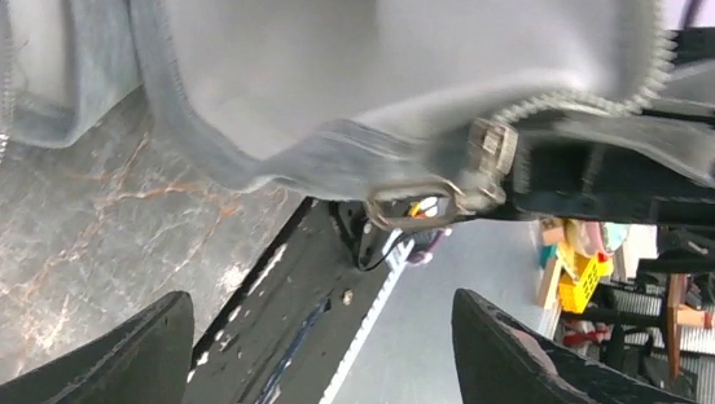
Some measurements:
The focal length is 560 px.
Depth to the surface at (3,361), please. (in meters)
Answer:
0.222m
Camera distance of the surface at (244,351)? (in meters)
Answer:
0.339m
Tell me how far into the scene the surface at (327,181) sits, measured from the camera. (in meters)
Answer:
0.159m
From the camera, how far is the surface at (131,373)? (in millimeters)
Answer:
98mm
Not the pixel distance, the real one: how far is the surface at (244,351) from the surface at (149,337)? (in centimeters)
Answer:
24.2cm
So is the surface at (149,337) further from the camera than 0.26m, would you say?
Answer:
nope
